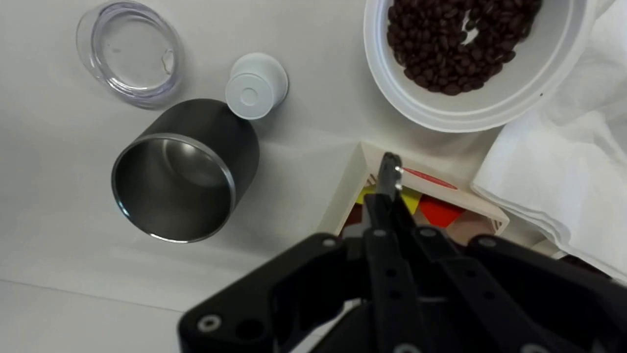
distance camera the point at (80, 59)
0.309 m
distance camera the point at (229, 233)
0.384 m
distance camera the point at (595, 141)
0.325 m
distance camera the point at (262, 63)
0.290 m
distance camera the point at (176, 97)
0.322 m
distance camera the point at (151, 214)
0.259 m
